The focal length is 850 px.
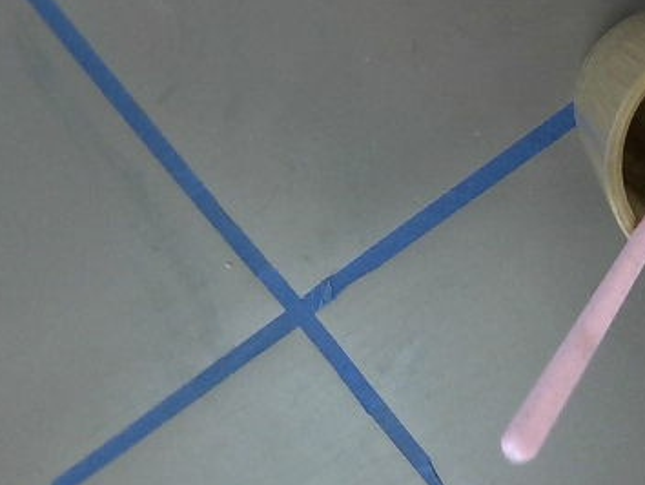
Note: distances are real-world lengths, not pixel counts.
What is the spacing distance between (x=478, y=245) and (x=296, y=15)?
0.134 meters

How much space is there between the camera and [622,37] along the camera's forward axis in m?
0.310

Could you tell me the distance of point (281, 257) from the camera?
41.7 centimetres

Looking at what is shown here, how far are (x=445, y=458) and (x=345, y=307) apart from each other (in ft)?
0.310

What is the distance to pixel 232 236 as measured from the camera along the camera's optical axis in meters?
0.418

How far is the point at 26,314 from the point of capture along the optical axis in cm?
45.5

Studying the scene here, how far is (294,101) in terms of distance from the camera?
0.392 m

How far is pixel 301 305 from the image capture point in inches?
16.61

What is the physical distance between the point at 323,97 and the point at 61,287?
168 millimetres

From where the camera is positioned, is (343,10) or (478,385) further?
(478,385)

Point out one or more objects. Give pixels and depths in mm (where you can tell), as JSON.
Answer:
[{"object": "bamboo holder", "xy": [600, 104]}, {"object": "pink chopstick", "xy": [605, 305], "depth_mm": 214}]

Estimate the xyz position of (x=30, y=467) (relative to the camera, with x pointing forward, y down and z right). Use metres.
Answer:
(0.484, 0.121, -0.156)

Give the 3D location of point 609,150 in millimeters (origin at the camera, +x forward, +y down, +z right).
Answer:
(247, -28, 86)

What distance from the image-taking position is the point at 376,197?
1.304 feet

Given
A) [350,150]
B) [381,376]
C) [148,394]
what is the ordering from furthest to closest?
1. [148,394]
2. [381,376]
3. [350,150]

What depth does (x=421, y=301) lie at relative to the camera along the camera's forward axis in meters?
0.408

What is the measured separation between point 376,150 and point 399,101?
2.6cm

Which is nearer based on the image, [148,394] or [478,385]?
[478,385]
